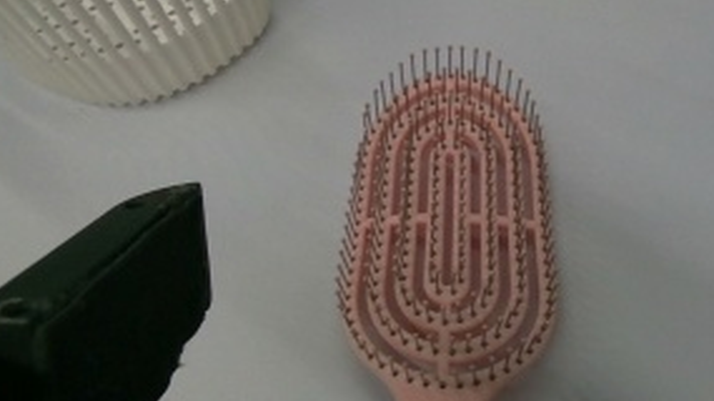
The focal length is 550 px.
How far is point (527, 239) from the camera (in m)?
0.19
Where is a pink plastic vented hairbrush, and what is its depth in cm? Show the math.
Position in the image: (447, 279)
Endpoints: (344, 254), (552, 254)
Apparent span = 552 - 344 = 208 px
Physical span ≈ 7.1 cm
Distance from the camera = focal length * physical span / apparent span = 550 * 7.1 / 208 = 18.8 cm
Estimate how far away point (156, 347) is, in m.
0.07
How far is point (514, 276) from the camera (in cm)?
17.7
